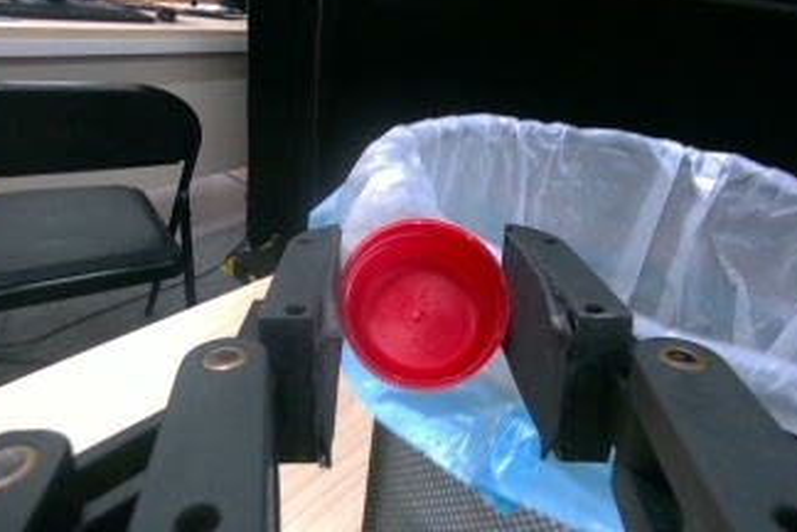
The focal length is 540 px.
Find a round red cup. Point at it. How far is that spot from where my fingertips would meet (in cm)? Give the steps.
Where the fingertips would meet: at (417, 272), depth ≈ 11.4 cm
Round red cup: at (424, 291), depth ≈ 10.6 cm
Ahead = object depth - fingertip depth = 10.6 - 11.4 = -0.8 cm
Right of the fingertips ≈ 0.1 cm
Down from the fingertips ≈ 0.3 cm
Straight-line distance = √(ahead² + right² + down²) = √((-0.8)² + 0.1² + 0.3²) = 0.9 cm
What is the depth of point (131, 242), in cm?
108.9
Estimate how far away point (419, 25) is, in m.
1.528
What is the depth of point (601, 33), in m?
1.229
